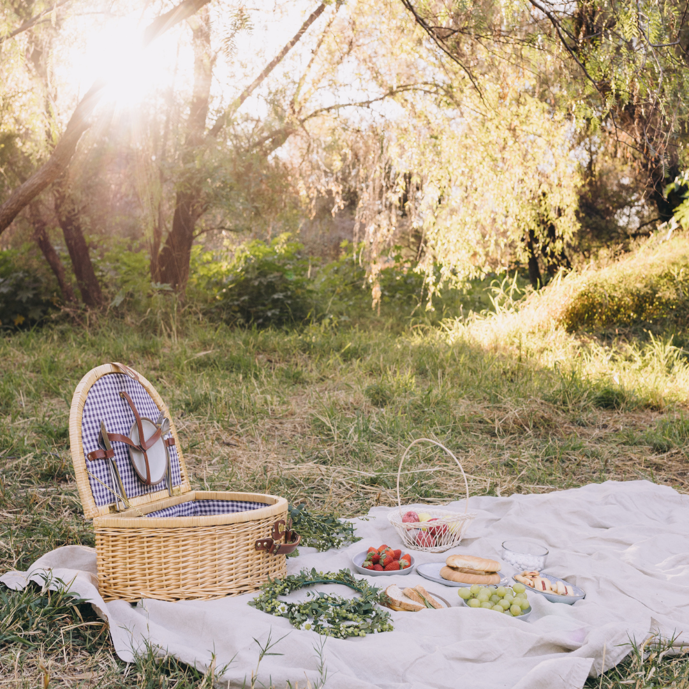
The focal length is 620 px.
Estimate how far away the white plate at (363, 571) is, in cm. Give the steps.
Opposite edges: (352, 562), (415, 566)
Actual span parallel to the image plane ≈ 24.3 cm
Span in the image = sqrt((415 - 352)^2 + (566 - 562)^2) = 63 px
Depth = focal length * actual span / span in the image = 620 * 24.3 / 63 = 239.1 cm
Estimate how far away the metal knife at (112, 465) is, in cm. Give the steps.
Opposite edges: (101, 421), (126, 508)
Actual span parallel to the image plane ≈ 33.0 cm
Span in the image = sqrt((126 - 101)^2 + (508 - 421)^2) = 91 px
Depth = focal length * actual span / span in the image = 620 * 33.0 / 91 = 224.8 cm
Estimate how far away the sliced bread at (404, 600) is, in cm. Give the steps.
Opposite edges: (386, 588), (420, 610)
Actual span parallel to the image plane ≈ 13.5 cm
Span in the image = sqrt((420 - 386)^2 + (610 - 588)^2) = 40 px
Depth = focal length * actual span / span in the image = 620 * 13.5 / 40 = 209.2 cm
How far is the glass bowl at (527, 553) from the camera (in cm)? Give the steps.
Opposite edges: (502, 549), (545, 562)
Actual span parallel to the image plane ≈ 18.2 cm
Span in the image = sqrt((545 - 502)^2 + (562 - 549)^2) = 45 px
Depth = focal length * actual span / span in the image = 620 * 18.2 / 45 = 250.8 cm
